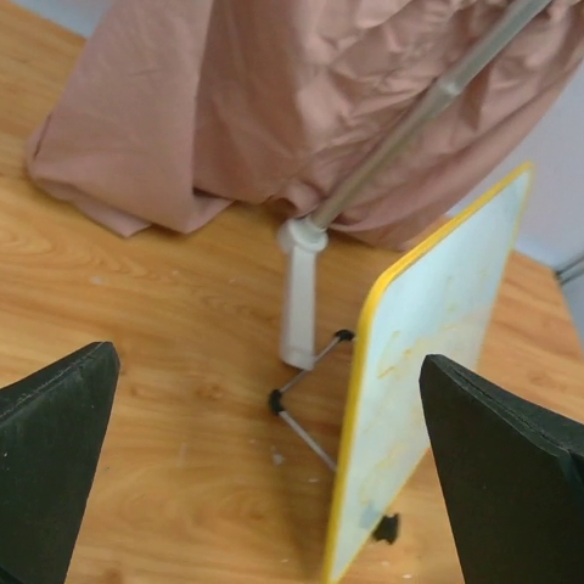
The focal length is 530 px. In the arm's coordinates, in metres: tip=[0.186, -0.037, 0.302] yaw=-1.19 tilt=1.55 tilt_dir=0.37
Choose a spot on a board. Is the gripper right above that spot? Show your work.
Board: pixel (430, 301)
Going straight down, the gripper lands at: (49, 558)
Gap right in the picture ≈ 0.174 m
Gap up in the picture ≈ 0.150 m
Picture right, in the arm's axes = (cos(yaw), sin(yaw)) = (cos(-1.19), sin(-1.19)) = (0.372, -0.928)
Picture up, in the arm's axes = (-sin(yaw), cos(yaw)) = (0.928, 0.372)
Move = gap right * picture right + gap up * picture up = 0.174 * (0.372, -0.928) + 0.150 * (0.928, 0.372) = (0.204, -0.106) m
Goal = tip + move = (0.186, -0.037) + (0.204, -0.106) = (0.390, -0.143) m
Distance to move = sqrt(0.204^2 + (-0.106)^2) = 0.230 m
Lined up (within 0.02 m)? 0.230 >= 0.02, so no
